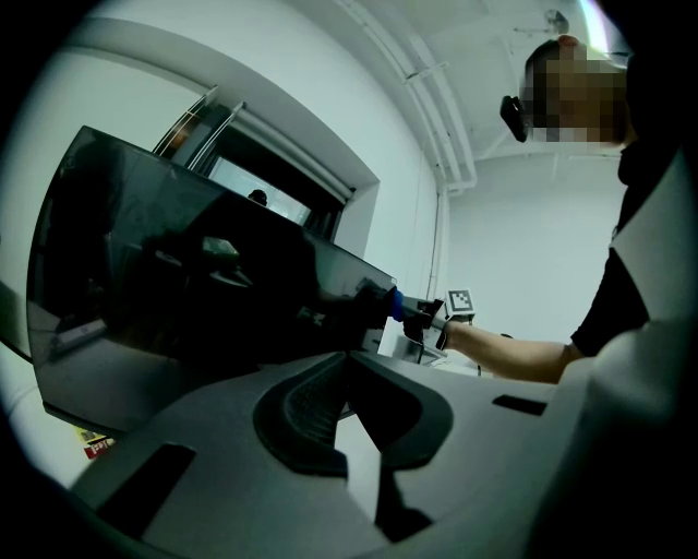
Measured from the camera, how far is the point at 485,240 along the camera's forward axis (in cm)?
146.9

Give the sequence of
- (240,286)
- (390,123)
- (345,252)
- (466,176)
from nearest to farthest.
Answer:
(240,286)
(345,252)
(390,123)
(466,176)

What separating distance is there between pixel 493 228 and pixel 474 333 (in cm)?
191.7

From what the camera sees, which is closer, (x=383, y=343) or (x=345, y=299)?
(x=345, y=299)

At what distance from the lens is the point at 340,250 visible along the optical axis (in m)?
0.28

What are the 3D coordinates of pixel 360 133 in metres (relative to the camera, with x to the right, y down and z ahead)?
(0.065, -0.698, 0.666)

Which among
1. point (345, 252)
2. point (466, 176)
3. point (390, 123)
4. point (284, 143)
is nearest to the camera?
point (345, 252)

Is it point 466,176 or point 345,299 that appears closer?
point 345,299

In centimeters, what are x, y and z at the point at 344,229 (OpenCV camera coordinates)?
(-1.7, -23.6, 85.3)

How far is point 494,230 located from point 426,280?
104.5 centimetres

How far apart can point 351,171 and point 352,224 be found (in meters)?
0.27

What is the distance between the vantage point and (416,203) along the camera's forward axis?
1151 millimetres

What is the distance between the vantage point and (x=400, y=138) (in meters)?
1.00

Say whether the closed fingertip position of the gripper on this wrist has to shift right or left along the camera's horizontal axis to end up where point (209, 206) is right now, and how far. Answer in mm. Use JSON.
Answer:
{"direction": "left", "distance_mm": 160}

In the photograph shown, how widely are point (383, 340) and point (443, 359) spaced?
108.0cm

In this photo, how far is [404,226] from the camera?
3.270 ft

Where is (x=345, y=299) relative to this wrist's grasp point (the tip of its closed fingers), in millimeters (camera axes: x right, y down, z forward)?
(-12, -7, 182)

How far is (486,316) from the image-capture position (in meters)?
1.32

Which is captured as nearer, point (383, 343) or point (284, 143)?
point (284, 143)

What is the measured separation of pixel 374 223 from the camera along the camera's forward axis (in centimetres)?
75.7

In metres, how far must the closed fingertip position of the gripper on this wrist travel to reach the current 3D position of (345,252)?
0.20

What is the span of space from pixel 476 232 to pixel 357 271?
1964 mm

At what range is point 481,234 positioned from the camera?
151.2 cm

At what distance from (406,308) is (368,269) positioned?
0.14 m

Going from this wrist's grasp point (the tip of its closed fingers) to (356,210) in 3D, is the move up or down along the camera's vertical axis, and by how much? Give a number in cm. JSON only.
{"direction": "up", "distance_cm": 39.3}

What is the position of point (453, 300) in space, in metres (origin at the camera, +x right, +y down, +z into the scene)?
(0.229, 0.058, 0.317)

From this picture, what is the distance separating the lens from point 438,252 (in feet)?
4.99
